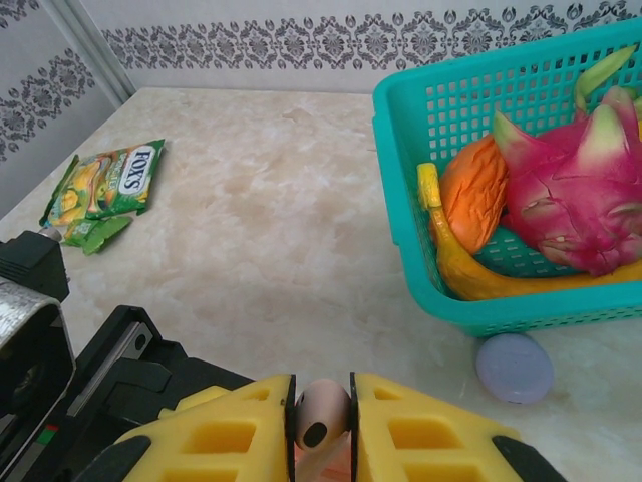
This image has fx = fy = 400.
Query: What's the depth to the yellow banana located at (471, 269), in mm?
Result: 295
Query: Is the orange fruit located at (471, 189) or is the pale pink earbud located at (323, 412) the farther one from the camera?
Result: orange fruit
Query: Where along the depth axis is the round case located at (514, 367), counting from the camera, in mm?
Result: 273
